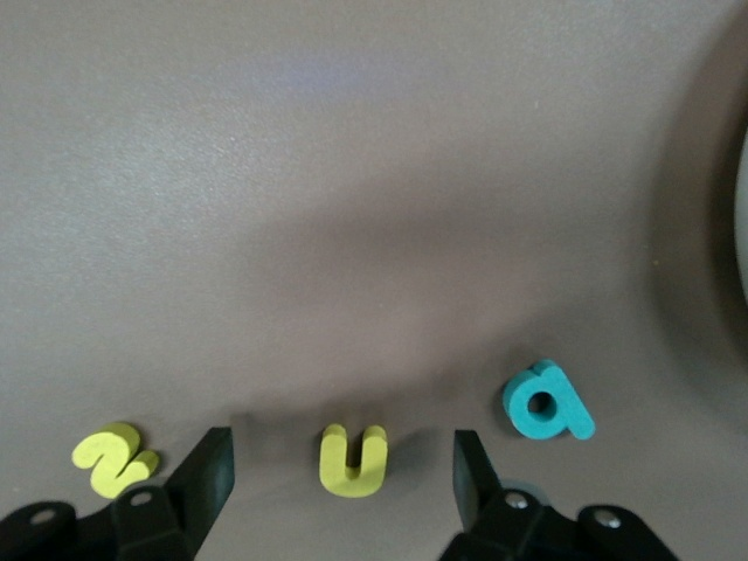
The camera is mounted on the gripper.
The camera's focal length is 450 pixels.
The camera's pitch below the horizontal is 81°.
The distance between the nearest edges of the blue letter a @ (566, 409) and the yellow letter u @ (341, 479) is 4.2 cm.
